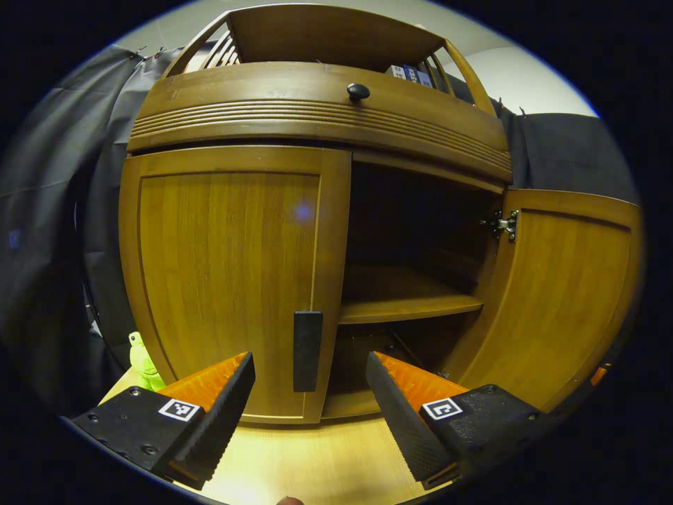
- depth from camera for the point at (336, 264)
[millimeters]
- 243 millimeters.
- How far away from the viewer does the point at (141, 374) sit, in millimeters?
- 280 millimeters.
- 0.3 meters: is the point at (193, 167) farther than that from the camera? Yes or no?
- No.
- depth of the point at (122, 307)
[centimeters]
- 43.4 centimeters.
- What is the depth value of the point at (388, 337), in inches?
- 25.2 inches.
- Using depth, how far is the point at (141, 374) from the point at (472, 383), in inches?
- 26.9 inches.
